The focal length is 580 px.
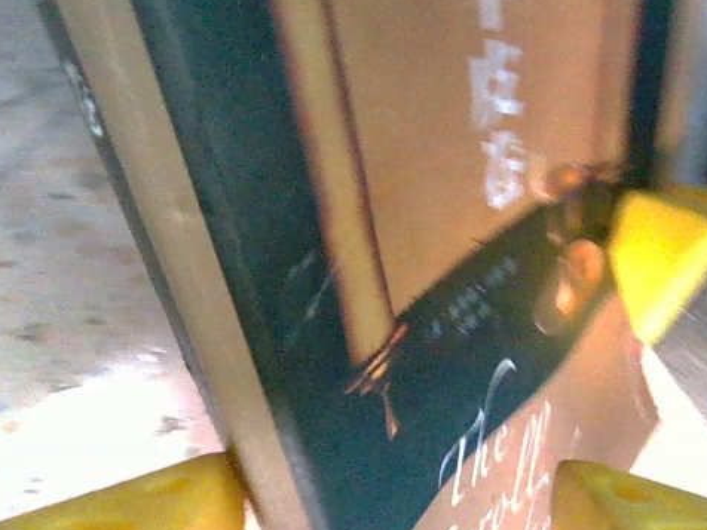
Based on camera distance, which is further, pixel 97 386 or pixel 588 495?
pixel 97 386

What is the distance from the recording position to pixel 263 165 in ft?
0.230

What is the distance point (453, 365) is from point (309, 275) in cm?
4.2

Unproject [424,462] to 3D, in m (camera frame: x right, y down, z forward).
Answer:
(0.013, 0.037, 0.107)

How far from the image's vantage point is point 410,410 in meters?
0.101

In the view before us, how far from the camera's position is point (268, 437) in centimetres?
8.1

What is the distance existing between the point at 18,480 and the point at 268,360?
0.200 feet

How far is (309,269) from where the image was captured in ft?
0.257

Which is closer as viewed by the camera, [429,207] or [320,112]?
[320,112]

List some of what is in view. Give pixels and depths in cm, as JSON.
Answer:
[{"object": "book", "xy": [407, 293], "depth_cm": 9.5}]

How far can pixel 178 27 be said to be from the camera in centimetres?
6.0

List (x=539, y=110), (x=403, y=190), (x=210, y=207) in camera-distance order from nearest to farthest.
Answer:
(x=210, y=207), (x=403, y=190), (x=539, y=110)

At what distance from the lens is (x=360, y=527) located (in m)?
0.097

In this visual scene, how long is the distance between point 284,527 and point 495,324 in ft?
0.184

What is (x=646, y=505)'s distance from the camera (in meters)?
0.070

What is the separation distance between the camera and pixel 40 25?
0.084 m

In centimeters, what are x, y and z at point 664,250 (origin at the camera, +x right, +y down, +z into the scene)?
(7.3, -0.4, 13.1)

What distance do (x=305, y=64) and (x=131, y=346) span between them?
64mm
